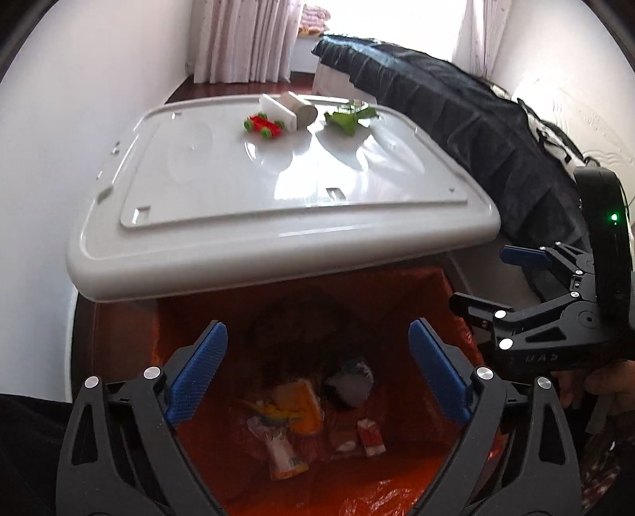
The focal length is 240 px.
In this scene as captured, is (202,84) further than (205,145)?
Yes

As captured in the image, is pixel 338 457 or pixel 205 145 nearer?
pixel 205 145

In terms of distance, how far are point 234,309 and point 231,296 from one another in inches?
1.01

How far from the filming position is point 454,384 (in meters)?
0.07

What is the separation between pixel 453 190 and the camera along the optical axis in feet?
1.19

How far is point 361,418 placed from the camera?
1.331 ft

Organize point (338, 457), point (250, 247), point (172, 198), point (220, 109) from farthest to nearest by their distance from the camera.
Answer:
point (220, 109) → point (338, 457) → point (172, 198) → point (250, 247)

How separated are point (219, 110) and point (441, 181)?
1.434ft

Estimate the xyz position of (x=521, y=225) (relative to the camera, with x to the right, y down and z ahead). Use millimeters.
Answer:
(385, -62, 346)

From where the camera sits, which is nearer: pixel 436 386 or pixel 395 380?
pixel 436 386

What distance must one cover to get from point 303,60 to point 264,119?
1981mm

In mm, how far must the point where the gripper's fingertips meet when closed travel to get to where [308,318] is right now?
214

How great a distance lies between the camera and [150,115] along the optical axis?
0.35 m

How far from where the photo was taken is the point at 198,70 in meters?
1.33

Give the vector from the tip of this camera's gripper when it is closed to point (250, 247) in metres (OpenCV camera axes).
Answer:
(-0.060, -0.044, 0.078)

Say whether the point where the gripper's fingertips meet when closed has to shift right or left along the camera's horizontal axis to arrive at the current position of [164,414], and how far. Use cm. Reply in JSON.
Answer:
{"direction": "left", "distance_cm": 4.6}

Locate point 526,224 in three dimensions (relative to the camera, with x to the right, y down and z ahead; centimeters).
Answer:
(39.4, -6.5, 33.7)

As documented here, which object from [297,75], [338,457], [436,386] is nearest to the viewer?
[436,386]

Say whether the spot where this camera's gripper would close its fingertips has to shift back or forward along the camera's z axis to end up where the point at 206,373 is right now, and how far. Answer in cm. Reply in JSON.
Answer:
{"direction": "back", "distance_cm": 4.4}

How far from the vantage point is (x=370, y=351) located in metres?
0.46

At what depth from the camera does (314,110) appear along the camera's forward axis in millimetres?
363

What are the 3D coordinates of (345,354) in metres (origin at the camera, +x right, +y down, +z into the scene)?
(0.053, 0.195, 0.471)

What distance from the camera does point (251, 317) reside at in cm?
29.4

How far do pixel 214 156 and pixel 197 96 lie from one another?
1.60 m

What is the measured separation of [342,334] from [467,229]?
27.0cm

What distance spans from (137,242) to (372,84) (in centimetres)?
89.8

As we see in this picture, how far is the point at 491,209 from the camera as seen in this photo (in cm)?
35.2
